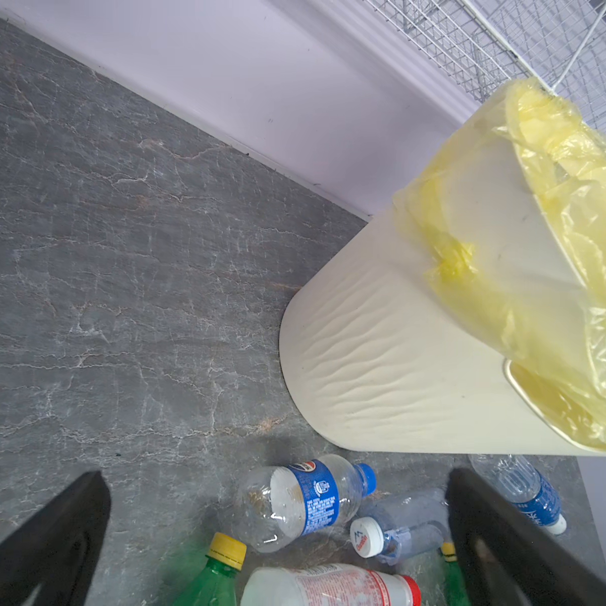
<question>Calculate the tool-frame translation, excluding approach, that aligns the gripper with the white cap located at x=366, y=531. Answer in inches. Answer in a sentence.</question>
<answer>In the gripper's own frame, pointing the fingers straight at the white cap located at x=366, y=531 calls for a shift of 4.0 inches to the right and 10.5 inches down.</answer>
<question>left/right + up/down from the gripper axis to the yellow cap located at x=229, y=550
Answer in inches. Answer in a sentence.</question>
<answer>To line the gripper up with the yellow cap located at x=229, y=550 in its own frame, it should move 1.3 inches to the left and 8.3 inches down.</answer>
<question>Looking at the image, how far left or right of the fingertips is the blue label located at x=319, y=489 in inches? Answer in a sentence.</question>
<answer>The lateral offset of the blue label located at x=319, y=489 from the gripper fingertips is 1.9 inches to the right.</answer>
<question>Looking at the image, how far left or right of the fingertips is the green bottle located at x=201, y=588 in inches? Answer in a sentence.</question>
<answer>The lateral offset of the green bottle located at x=201, y=588 from the gripper fingertips is 2.0 inches to the left.</answer>
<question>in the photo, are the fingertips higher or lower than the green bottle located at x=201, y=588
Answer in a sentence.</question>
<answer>In the photo, the fingertips appear higher than the green bottle located at x=201, y=588.</answer>
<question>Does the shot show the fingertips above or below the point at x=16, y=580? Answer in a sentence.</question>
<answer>The fingertips appear above the point at x=16, y=580 in the shot.</answer>
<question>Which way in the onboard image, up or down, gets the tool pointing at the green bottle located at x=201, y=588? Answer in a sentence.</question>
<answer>In this camera frame, the fingers aim at the green bottle located at x=201, y=588 once they move down.</answer>
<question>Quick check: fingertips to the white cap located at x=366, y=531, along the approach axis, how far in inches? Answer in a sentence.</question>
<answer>The approach-axis offset between the TCP and the white cap located at x=366, y=531 is 5.9 inches.</answer>
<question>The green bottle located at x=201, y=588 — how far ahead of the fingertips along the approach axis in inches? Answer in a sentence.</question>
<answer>The gripper's remaining advance to be level with the green bottle located at x=201, y=588 is 3.2 inches.</answer>
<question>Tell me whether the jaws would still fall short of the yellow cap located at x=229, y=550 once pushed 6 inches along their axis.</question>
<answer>nope</answer>
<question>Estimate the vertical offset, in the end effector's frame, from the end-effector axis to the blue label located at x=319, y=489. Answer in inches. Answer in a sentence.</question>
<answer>The gripper's vertical error to the blue label located at x=319, y=489, expressed in its own frame, is 8.1 inches down.</answer>
